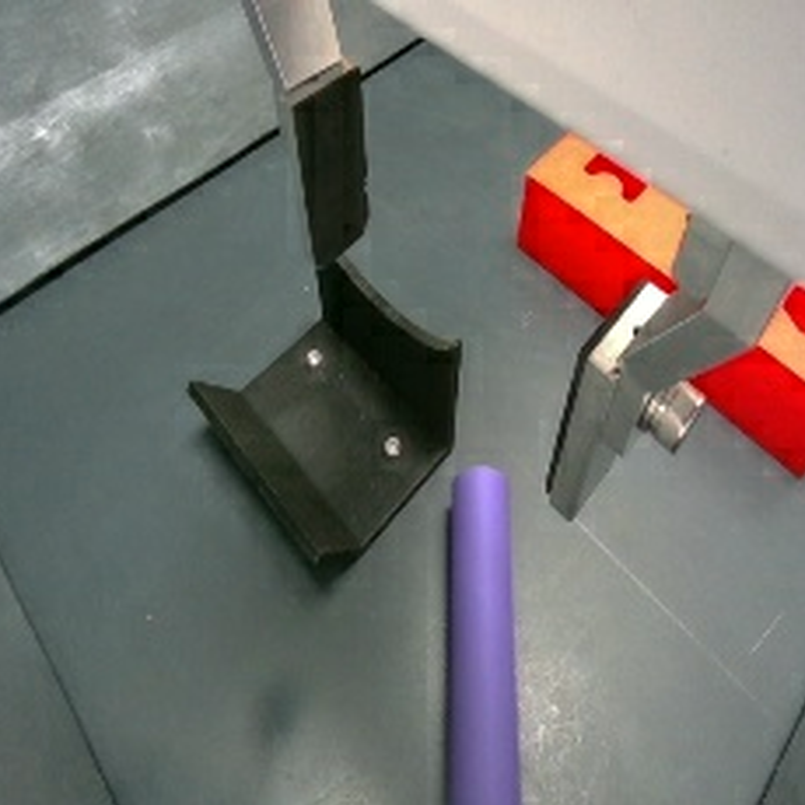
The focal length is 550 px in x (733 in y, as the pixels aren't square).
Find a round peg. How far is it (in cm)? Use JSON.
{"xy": [488, 687], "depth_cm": 24.9}
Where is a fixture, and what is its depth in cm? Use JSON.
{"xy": [337, 435], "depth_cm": 34.0}
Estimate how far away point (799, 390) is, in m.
0.312
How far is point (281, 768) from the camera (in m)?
0.264
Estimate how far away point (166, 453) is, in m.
0.342
